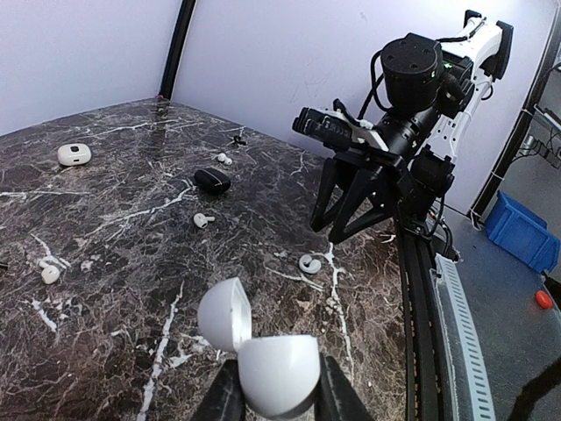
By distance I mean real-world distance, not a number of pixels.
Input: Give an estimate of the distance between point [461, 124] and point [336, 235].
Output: Approx. 38.5 centimeters
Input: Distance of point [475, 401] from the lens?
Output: Approx. 22.8 centimeters
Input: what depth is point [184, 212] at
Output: Approx. 37.4 centimeters
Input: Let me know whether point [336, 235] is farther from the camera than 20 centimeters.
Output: Yes
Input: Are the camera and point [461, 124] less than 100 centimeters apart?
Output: Yes
